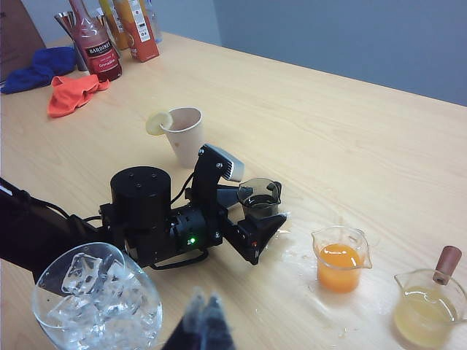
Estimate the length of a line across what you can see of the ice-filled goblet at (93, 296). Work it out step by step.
Actual size ≈ 8.7 cm
Edges: (33, 296), (159, 296)
Apparent size = 159 - 33 = 126 px
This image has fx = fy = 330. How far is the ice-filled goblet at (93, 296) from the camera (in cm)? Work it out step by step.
Distance = focal length * actual size / apparent size = 330 * 8.7 / 126 = 22.8 cm
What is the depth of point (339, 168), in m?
0.551
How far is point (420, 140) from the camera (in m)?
0.572
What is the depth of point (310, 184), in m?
0.534
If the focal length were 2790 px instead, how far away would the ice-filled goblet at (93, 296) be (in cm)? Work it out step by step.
Distance = focal length * actual size / apparent size = 2790 * 8.7 / 126 = 192.6 cm
